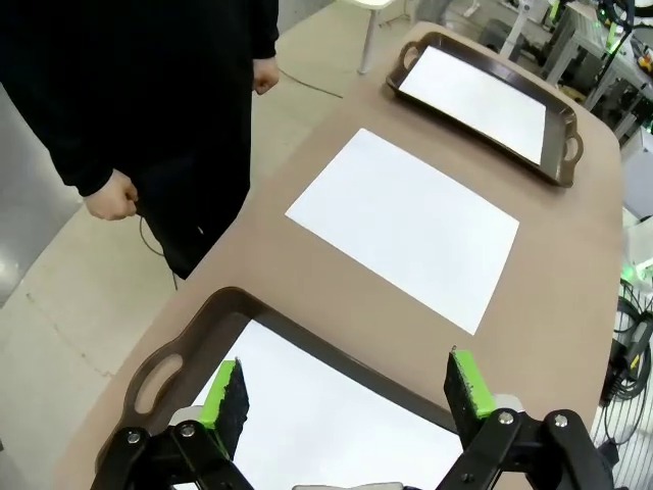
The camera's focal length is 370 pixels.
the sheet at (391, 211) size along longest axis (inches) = 12
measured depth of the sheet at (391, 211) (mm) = 512
